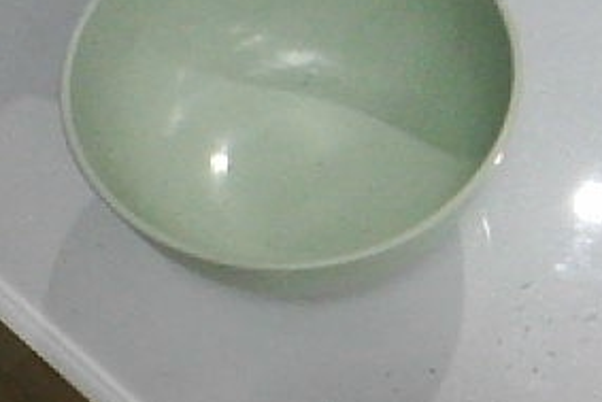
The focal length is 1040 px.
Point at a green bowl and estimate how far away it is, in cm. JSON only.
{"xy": [290, 90], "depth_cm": 35.5}
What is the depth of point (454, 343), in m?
0.333
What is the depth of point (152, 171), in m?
0.328
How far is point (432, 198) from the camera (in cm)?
33.4
